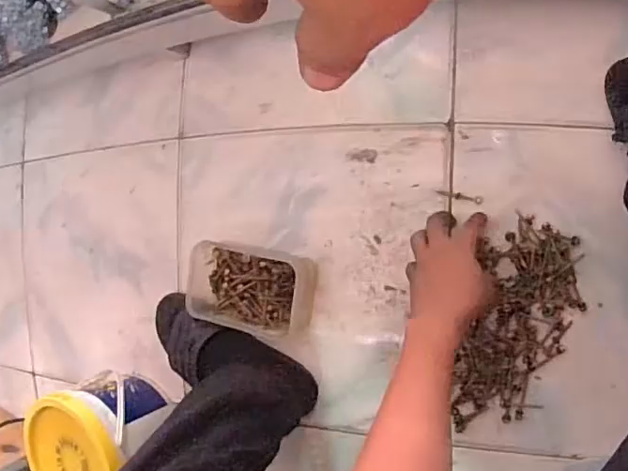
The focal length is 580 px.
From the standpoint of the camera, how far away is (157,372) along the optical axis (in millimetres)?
860

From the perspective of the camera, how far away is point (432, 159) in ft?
2.24

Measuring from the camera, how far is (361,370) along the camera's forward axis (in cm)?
72.7

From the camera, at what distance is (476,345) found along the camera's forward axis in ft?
2.14

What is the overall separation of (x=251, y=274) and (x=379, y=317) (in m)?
0.17

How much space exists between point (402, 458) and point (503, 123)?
421 millimetres

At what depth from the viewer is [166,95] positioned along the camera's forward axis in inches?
34.13

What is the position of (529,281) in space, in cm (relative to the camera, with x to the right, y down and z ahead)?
(24.6, 5.0, 62.6)

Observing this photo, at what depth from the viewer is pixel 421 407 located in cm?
44.4

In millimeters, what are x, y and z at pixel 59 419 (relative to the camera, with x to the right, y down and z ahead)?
(-375, 240, 735)

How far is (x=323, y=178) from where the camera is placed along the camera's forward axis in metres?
0.75

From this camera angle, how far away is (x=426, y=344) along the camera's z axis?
19.35 inches

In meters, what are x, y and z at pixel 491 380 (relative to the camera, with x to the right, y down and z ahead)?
(0.211, 0.173, 0.651)

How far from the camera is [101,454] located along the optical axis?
702 millimetres
